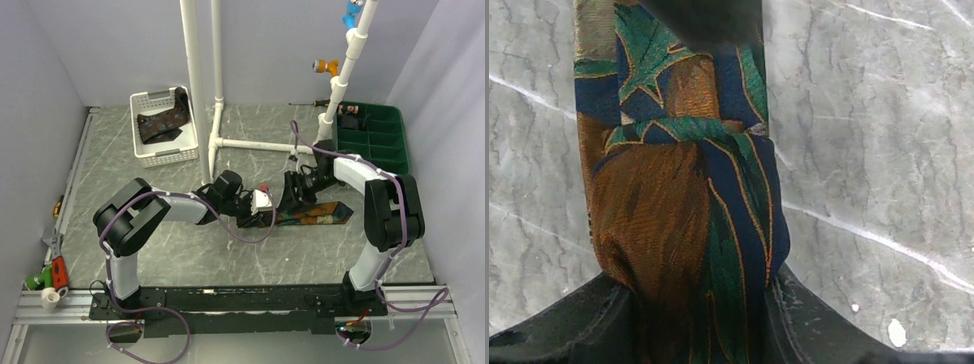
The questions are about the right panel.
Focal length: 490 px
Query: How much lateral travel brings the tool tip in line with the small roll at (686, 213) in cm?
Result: 0.4 cm left
